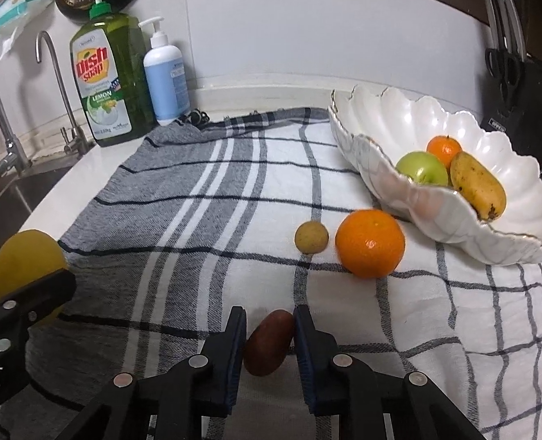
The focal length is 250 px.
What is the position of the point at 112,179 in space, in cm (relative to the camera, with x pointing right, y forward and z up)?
(-18.0, 24.5, 5.1)

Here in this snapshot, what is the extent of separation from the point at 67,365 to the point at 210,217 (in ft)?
0.53

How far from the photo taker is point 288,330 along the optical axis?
108 mm

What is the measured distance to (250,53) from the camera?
342 millimetres

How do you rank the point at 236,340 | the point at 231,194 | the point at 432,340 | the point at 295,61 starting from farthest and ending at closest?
the point at 295,61 > the point at 231,194 > the point at 432,340 > the point at 236,340

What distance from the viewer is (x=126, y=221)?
0.665 feet

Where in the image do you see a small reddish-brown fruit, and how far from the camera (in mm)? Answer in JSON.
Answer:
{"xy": [268, 342], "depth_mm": 103}

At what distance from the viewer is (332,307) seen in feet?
0.47

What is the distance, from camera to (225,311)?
140 mm

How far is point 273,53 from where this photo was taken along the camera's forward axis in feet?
1.11

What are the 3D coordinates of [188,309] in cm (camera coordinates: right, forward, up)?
(-5.1, 14.2, -5.4)

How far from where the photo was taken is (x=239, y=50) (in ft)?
1.11

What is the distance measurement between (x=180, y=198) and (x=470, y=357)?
263mm

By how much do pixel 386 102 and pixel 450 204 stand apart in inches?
9.12

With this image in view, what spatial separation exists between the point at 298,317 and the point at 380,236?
0.242 feet

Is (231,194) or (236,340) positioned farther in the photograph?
(231,194)

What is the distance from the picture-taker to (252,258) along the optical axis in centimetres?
17.1

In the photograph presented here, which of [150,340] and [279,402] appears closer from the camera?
[279,402]
